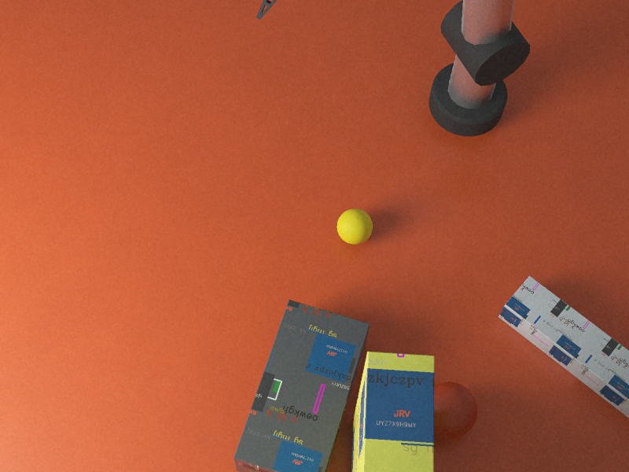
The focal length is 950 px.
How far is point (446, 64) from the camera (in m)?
1.190
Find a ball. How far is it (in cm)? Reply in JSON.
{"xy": [354, 226], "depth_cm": 104.7}
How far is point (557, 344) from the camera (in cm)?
99.3
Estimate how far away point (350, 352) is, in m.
0.961
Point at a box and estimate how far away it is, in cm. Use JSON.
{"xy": [303, 392], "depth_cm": 94.2}
